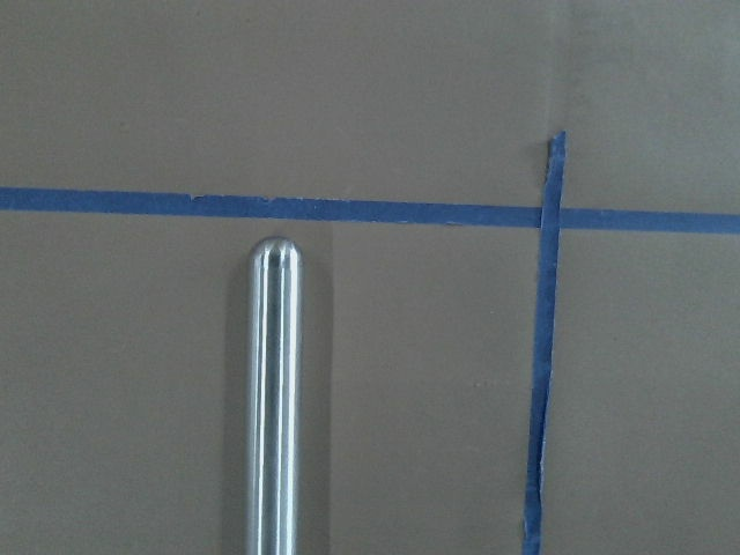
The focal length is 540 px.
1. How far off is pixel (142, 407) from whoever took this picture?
It's about 24.4 cm away.
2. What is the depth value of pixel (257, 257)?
The camera is 23.3 cm from pixel (257, 257).
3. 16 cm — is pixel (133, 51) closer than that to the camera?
no
